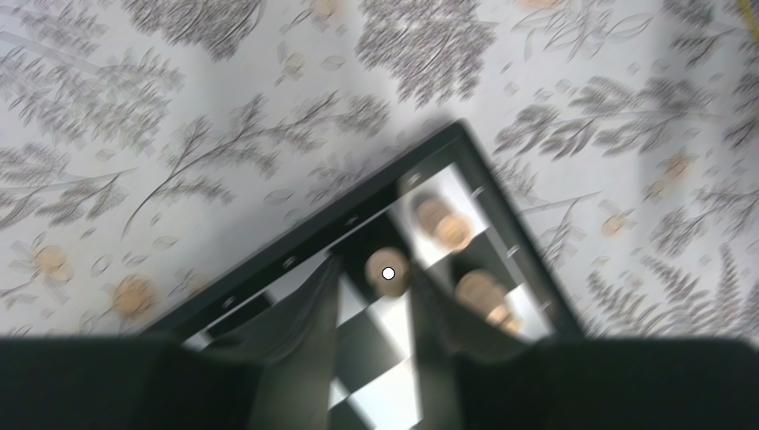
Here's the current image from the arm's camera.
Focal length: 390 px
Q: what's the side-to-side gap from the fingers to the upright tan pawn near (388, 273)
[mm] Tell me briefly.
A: From here, 5 millimeters to the right.
